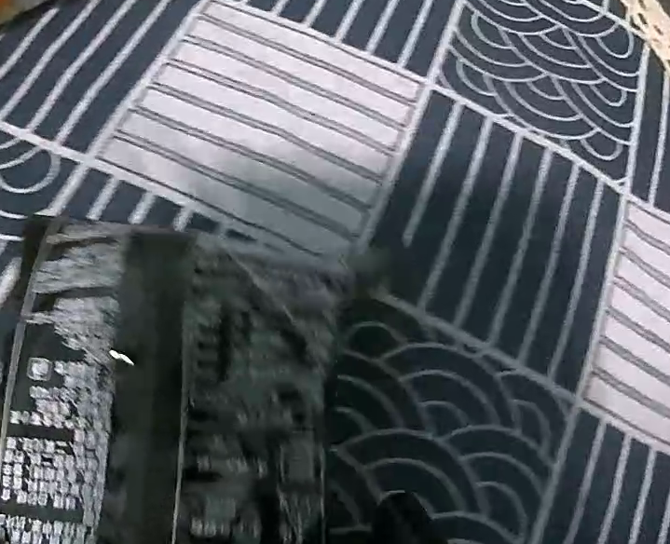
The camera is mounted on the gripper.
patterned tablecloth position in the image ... 484,56
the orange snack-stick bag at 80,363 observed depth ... No orange snack-stick bag visible.
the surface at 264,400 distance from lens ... 10.3 centimeters.
